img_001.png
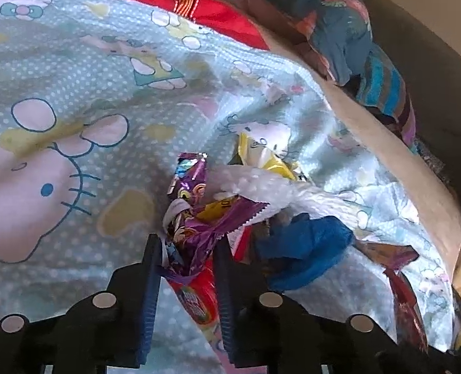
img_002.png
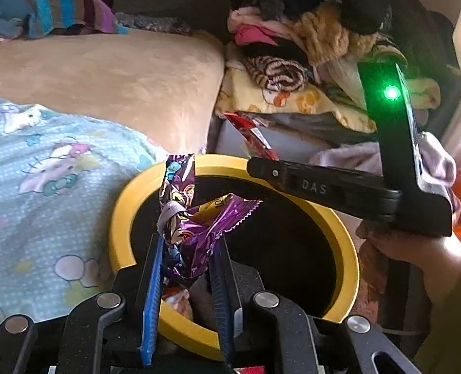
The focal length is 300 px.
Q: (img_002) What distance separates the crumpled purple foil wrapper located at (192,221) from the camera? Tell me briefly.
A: 126mm, roughly.
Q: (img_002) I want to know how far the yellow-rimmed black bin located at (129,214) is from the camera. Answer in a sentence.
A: That's 283mm.
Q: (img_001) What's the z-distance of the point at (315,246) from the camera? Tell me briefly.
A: 179mm or so.
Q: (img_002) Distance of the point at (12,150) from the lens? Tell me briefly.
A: Roughly 305mm.
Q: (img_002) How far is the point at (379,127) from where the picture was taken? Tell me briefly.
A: About 170mm from the camera.
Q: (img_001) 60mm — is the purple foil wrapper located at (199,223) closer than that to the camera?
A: No.
